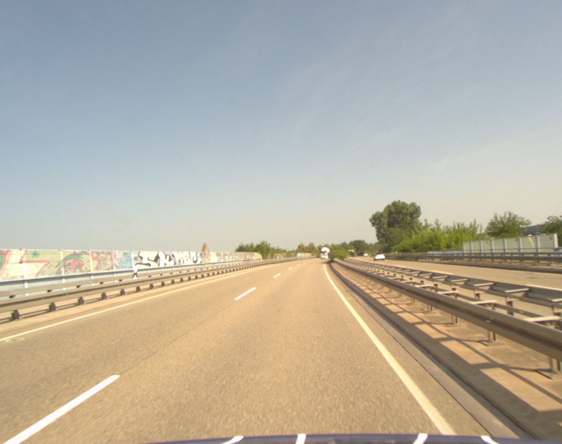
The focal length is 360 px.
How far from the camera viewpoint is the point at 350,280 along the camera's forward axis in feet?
61.5

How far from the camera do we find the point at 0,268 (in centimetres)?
1268

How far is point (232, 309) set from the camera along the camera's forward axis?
10815mm

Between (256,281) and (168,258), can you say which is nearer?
(256,281)

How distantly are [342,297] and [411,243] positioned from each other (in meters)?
64.3

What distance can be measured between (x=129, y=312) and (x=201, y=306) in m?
2.16

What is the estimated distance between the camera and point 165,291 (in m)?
16.9

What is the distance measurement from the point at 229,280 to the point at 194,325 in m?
15.1

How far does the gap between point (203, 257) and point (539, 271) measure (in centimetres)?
2671

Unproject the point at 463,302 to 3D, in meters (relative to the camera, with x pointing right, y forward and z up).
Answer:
(5.18, 9.66, -2.28)

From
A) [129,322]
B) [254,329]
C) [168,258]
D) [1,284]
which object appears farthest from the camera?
[168,258]

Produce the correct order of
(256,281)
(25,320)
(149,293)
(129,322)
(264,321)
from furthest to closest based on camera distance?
(256,281), (149,293), (25,320), (129,322), (264,321)

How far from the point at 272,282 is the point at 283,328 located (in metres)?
12.8

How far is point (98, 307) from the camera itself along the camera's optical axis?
12278 mm

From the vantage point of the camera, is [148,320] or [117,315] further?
[117,315]

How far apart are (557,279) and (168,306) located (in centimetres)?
1650

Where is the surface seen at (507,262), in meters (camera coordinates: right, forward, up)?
(16.58, 25.02, -2.94)

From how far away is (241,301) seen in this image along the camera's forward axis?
41.2 feet

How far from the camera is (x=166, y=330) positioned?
8.23m

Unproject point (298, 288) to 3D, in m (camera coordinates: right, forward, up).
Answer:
(0.84, 16.72, -3.15)

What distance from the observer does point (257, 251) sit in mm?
66328

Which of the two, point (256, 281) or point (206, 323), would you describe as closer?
point (206, 323)

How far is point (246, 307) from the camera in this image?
1108 cm
